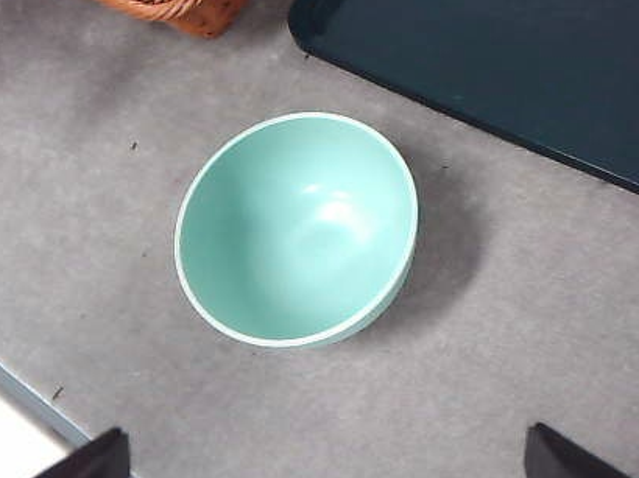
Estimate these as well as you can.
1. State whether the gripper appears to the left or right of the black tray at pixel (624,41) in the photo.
left
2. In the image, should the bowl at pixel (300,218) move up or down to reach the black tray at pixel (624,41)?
up
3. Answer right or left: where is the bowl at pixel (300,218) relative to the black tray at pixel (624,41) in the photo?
left
